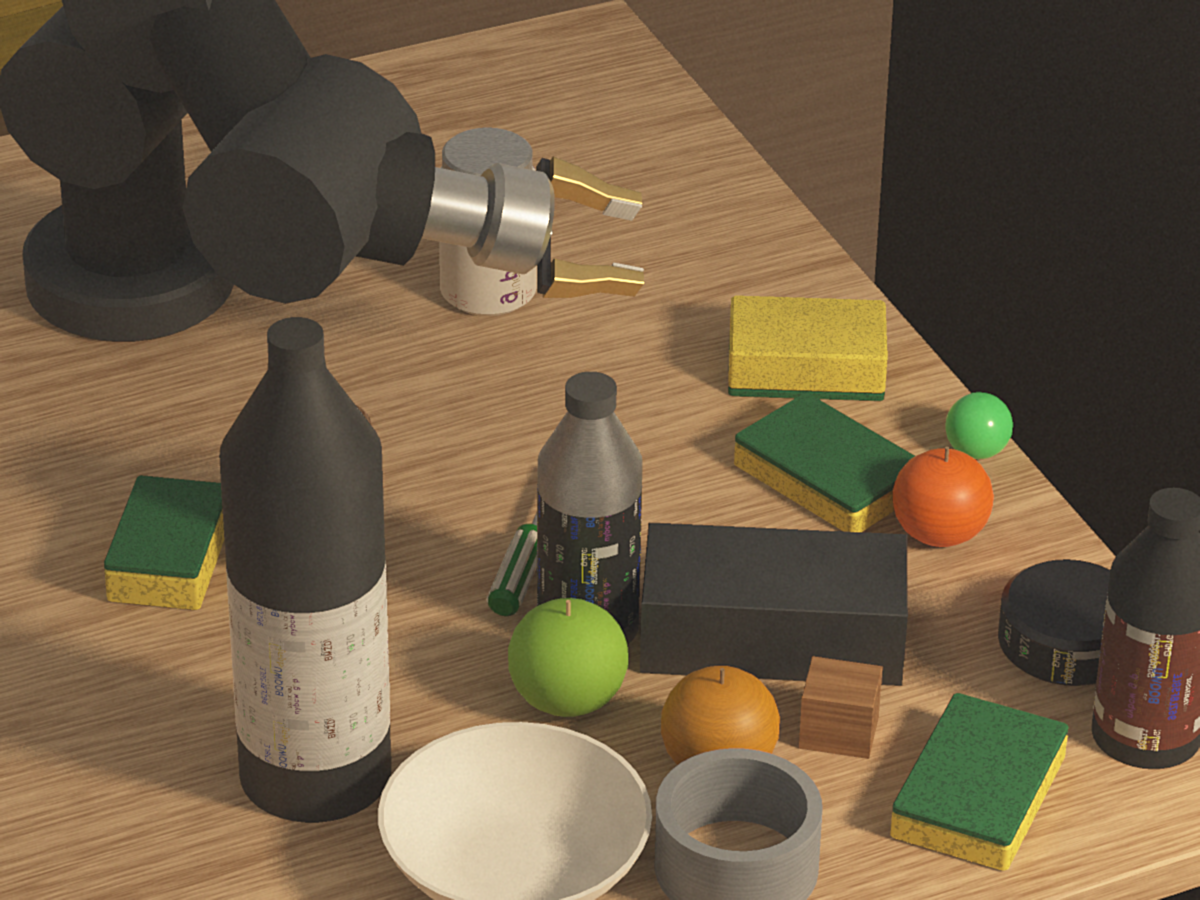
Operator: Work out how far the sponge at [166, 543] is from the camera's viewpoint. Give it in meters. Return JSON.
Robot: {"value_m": 2.3}
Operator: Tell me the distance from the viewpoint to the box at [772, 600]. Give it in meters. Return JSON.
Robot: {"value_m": 2.2}
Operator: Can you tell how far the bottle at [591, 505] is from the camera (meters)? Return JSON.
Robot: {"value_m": 2.2}
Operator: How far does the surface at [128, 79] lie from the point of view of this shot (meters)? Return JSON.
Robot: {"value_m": 2.4}
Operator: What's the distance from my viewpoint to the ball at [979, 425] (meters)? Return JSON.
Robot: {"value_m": 2.4}
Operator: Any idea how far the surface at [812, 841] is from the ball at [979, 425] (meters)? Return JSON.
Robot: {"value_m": 0.4}
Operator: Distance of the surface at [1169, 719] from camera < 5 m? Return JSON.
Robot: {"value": true}
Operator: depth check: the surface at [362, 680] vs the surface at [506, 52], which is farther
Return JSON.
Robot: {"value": "surface at [506, 52]"}
